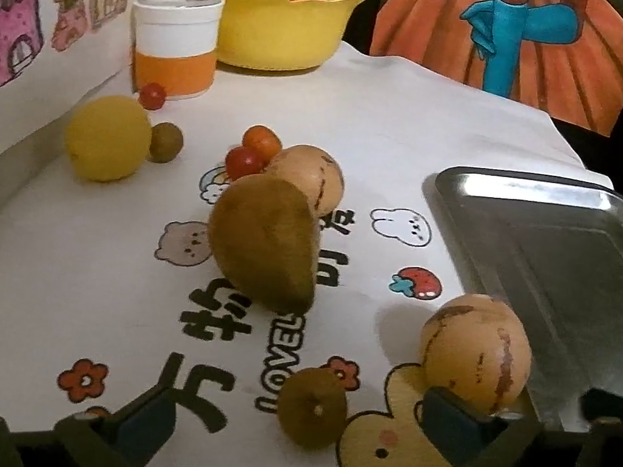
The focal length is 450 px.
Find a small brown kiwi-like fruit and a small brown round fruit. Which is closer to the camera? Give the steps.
Small brown kiwi-like fruit: pixel (313, 408), depth ≈ 15.2 cm
Small brown round fruit: pixel (306, 167), depth ≈ 25.1 cm
Comparison: 15.2 < 25.1
Closer to the camera: small brown kiwi-like fruit
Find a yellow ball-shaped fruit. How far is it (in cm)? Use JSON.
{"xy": [107, 137], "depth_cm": 25.0}
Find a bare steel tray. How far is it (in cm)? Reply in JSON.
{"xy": [609, 307], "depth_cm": 24.6}
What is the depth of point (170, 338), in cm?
19.5
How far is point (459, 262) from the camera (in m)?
0.263
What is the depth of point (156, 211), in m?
0.261
